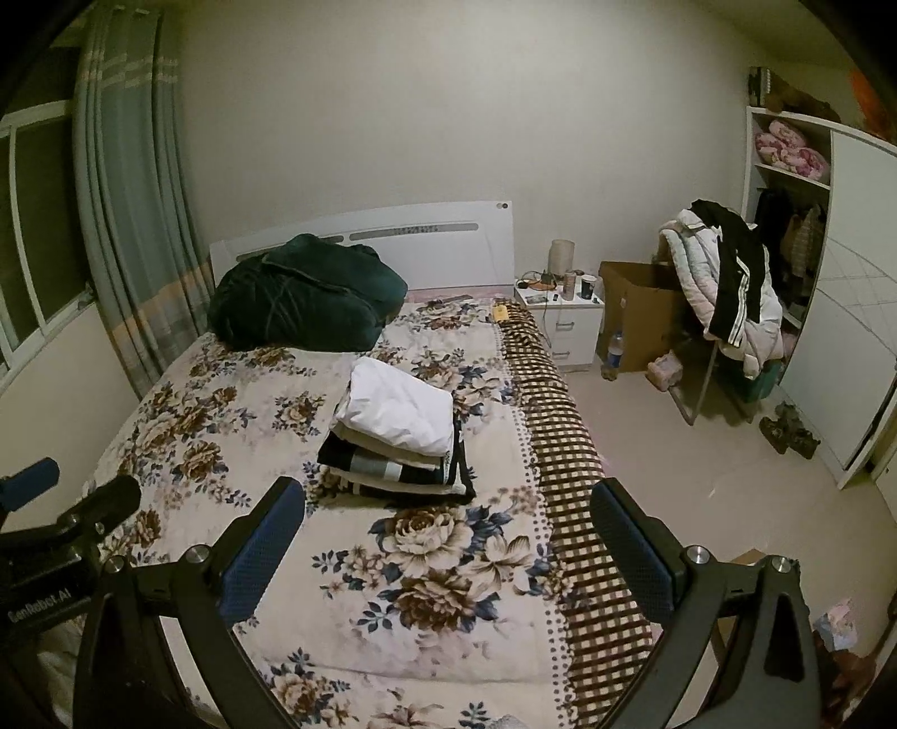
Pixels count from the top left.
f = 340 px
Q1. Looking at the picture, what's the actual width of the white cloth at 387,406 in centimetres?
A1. 27 cm.

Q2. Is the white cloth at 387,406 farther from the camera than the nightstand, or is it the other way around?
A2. The nightstand.

